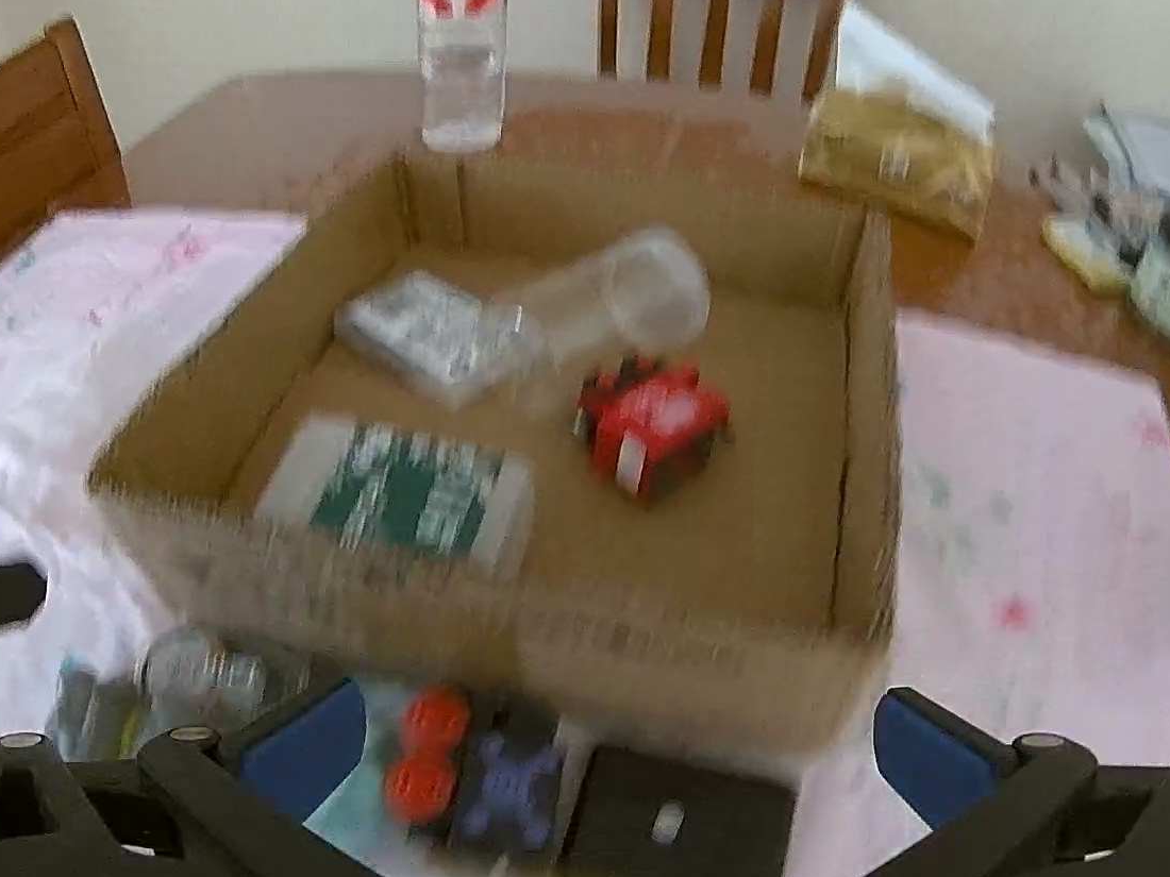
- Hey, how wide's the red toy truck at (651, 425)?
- roughly 5.4cm
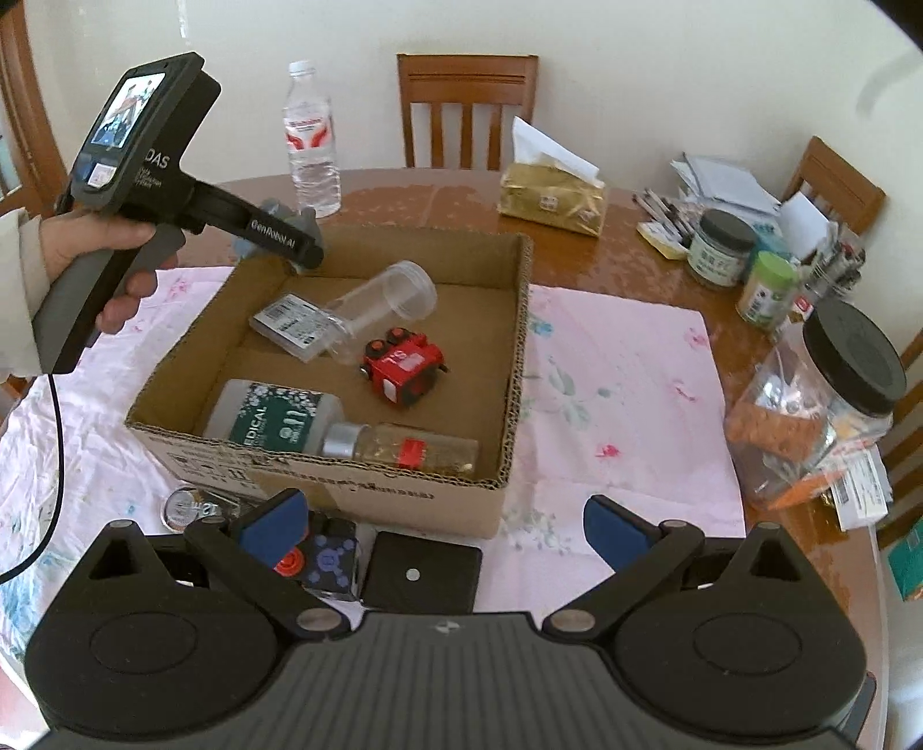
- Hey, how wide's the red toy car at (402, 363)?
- roughly 5.3cm
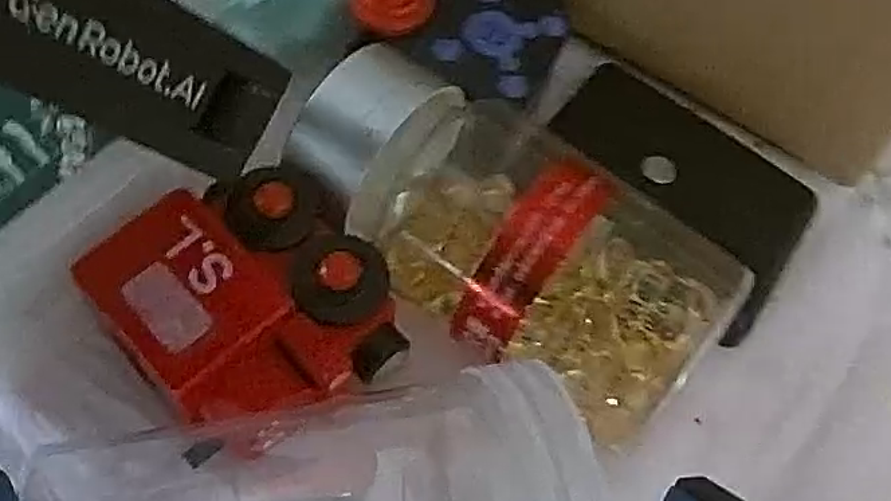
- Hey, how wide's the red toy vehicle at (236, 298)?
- roughly 4.6cm
